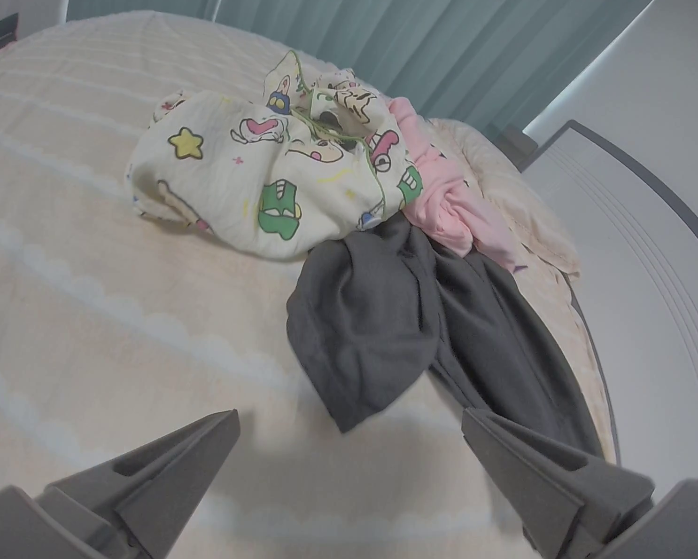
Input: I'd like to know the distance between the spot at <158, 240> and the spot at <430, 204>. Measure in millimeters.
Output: 223
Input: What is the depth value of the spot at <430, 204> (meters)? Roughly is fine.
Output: 0.22
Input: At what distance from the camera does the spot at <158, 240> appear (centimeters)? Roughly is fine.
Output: 14
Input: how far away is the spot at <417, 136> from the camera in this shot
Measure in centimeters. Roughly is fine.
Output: 22
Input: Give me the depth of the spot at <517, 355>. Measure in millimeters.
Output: 154
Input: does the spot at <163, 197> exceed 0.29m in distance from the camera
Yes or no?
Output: No.
